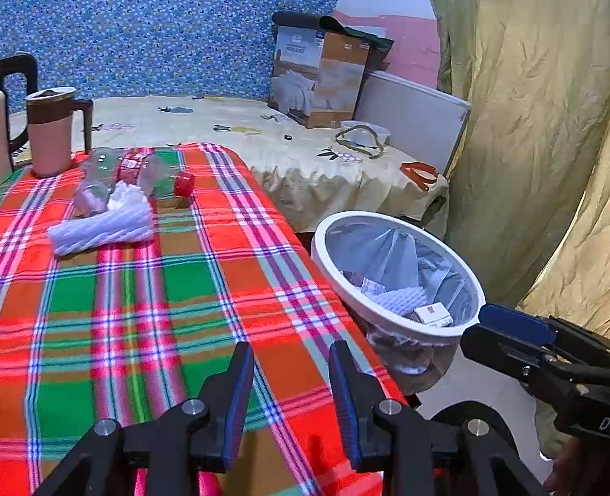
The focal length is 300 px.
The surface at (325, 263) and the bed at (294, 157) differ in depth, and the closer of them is the surface at (325, 263).
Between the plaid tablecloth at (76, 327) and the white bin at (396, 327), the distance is 11 inches.
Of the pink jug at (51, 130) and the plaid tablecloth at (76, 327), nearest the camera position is the plaid tablecloth.
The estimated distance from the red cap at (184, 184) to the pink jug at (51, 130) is 10 inches.
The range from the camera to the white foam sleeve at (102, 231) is 10 inches.
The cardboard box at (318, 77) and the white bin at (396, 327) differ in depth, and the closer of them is the white bin.
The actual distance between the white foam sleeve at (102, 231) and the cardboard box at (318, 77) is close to 50 inches.
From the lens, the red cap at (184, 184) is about 13 inches away.
